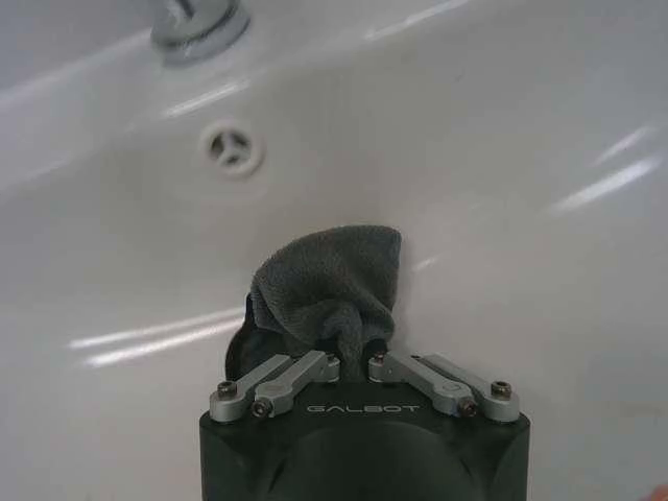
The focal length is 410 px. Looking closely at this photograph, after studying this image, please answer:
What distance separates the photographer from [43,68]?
0.23 m

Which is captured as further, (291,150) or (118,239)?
(118,239)

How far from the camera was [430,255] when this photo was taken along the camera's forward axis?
0.747ft

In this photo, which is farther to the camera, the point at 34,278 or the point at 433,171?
the point at 34,278

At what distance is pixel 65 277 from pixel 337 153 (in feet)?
0.59

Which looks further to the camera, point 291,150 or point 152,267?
point 152,267

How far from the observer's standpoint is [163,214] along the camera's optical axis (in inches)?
8.99

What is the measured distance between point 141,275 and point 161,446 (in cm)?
10.2

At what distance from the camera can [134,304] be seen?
0.25 metres

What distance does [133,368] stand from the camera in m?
0.26

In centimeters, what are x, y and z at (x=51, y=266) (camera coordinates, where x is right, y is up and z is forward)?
(-16.6, -0.8, 24.1)

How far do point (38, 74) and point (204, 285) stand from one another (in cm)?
15.7

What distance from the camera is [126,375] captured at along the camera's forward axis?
10.05 inches

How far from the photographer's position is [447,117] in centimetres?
20.1

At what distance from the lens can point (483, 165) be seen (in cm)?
21.1

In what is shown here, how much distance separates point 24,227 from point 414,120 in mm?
223

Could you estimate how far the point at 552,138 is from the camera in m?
0.20

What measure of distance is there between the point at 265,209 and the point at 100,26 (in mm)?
139

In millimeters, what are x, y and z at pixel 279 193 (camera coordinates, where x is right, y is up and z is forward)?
(-27, 33, 222)

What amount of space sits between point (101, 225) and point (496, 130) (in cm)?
22.0

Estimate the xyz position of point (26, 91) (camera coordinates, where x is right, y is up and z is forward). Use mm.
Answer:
(-179, 96, 238)
